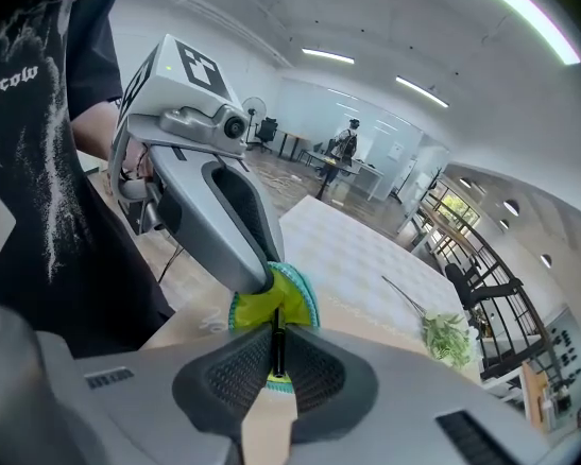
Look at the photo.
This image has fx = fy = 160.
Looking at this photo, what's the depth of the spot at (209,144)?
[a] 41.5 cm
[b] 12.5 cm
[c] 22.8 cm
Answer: b
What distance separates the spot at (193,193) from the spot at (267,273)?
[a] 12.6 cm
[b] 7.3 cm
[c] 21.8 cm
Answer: b
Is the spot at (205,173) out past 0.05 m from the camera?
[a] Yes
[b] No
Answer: a
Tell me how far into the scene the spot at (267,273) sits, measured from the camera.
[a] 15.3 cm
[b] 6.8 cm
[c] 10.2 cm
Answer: c
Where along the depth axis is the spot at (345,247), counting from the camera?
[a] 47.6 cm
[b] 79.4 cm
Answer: a
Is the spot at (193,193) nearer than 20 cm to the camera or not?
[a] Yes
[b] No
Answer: a
